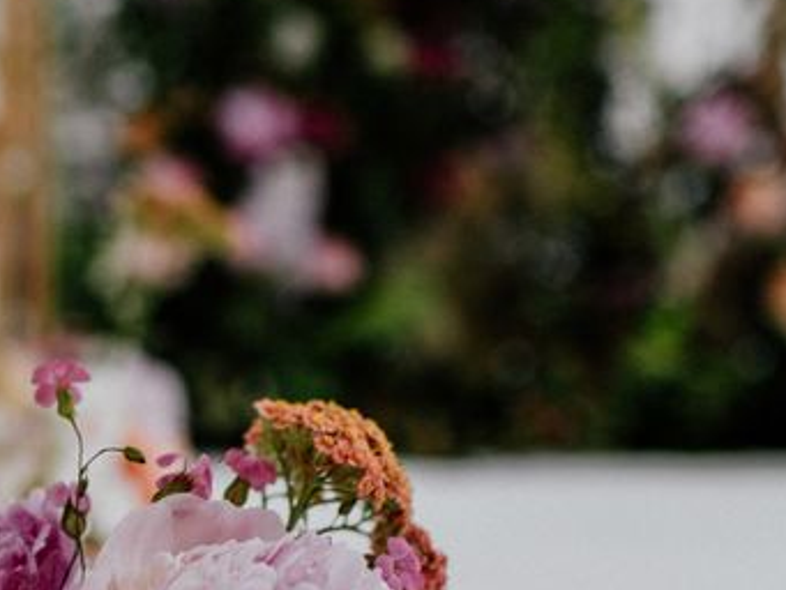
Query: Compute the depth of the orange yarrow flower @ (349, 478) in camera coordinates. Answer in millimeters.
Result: About 921 mm from the camera.
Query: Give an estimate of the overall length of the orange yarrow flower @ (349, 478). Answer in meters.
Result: 0.083 m, roughly.
